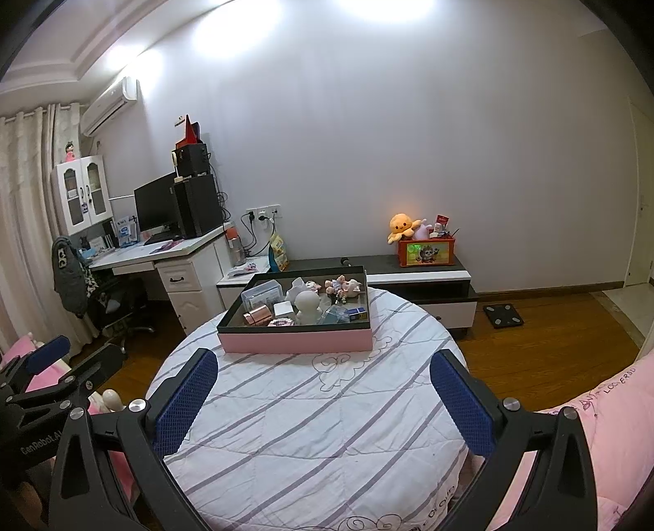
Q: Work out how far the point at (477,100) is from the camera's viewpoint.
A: About 114.4 cm
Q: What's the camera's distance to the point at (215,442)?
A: About 25.8 cm
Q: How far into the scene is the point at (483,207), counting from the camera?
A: About 140.4 cm
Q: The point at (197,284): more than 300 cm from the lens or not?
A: No
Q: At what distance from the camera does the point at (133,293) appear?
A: About 160.5 cm
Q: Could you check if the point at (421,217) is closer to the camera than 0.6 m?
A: No
